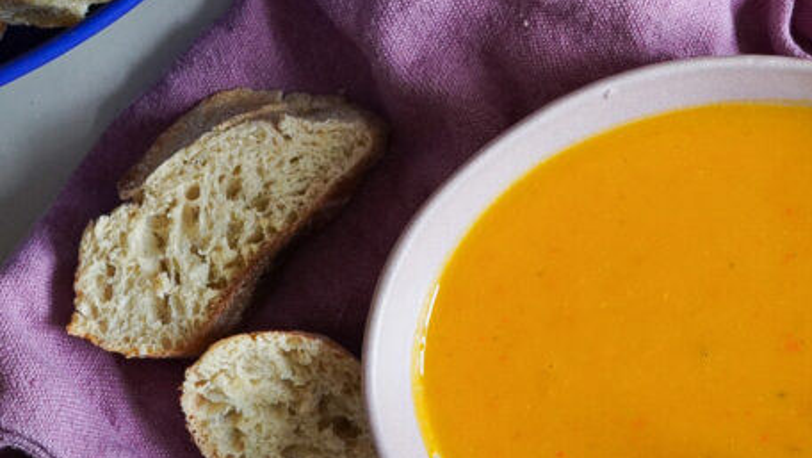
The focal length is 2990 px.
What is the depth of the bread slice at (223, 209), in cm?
82.3
